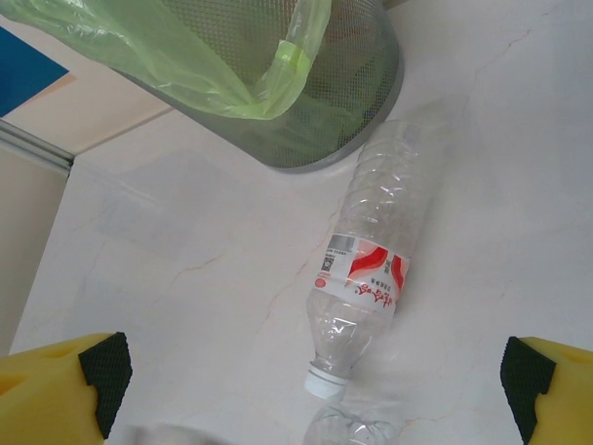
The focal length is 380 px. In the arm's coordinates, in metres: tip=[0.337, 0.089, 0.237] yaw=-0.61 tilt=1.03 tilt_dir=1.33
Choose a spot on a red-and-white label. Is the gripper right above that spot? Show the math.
Red-and-white label: at (375, 265)
Going straight down, the gripper lands at: (480, 387)
Gap right in the image ≈ -0.049 m
Gap up in the image ≈ 0.080 m
Image right, in the arm's axes = (cos(yaw), sin(yaw)) = (cos(-0.61), sin(-0.61)) = (0.820, -0.573)
Image up, in the arm's axes = (-sin(yaw), cos(yaw)) = (0.573, 0.820)
Move = gap right * image right + gap up * image up = -0.049 * (0.820, -0.573) + 0.080 * (0.573, 0.820) = (0.006, 0.094) m
Goal = tip + move = (0.337, 0.089) + (0.006, 0.094) = (0.343, 0.183) m
Distance to move = sqrt(0.006^2 + 0.094^2) = 0.094 m
Lined up (within 0.02 m)? 0.094 >= 0.02, so no
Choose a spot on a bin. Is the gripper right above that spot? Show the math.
Bin: at (322, 100)
Going straight down, the gripper lands at: (480, 387)
Gap right in the image ≈ -0.076 m
Gap up in the image ≈ 0.229 m
Image right, in the arm's axes = (cos(yaw), sin(yaw)) = (cos(-0.61), sin(-0.61)) = (0.820, -0.573)
Image up, in the arm's axes = (-sin(yaw), cos(yaw)) = (0.573, 0.820)
Move = gap right * image right + gap up * image up = -0.076 * (0.820, -0.573) + 0.229 * (0.573, 0.820) = (0.069, 0.231) m
Goal = tip + move = (0.337, 0.089) + (0.069, 0.231) = (0.406, 0.320) m
Distance to move = sqrt(0.069^2 + 0.231^2) = 0.241 m
Lined up (within 0.02 m)? 0.241 >= 0.02, so no
